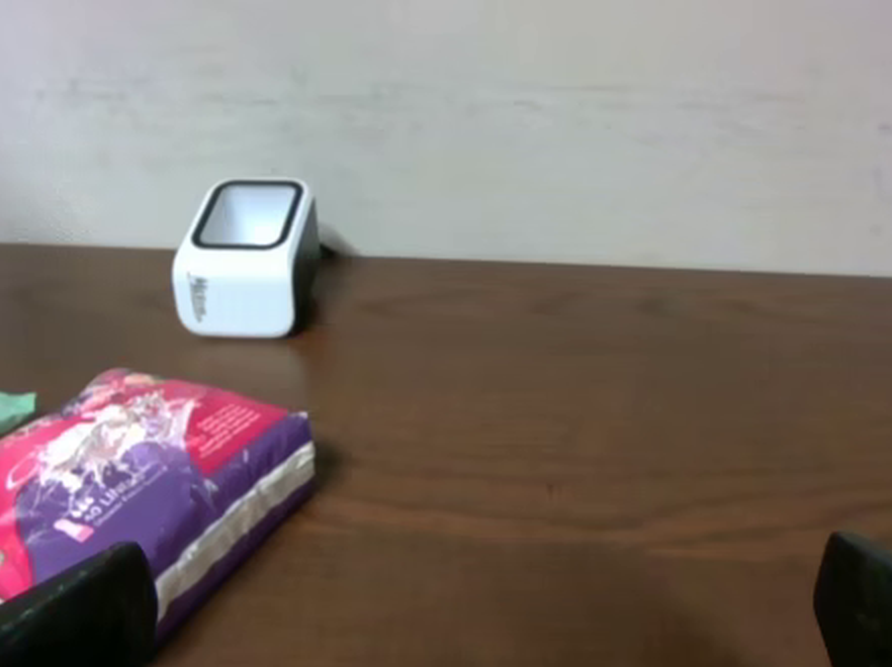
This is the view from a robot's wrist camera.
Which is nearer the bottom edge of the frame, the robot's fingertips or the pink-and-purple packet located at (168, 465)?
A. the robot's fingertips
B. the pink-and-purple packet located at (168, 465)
A

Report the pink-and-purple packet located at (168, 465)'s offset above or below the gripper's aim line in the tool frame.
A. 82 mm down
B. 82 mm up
A

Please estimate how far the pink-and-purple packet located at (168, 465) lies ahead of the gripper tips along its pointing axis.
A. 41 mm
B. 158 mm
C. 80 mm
B

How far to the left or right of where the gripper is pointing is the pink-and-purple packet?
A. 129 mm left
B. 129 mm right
A

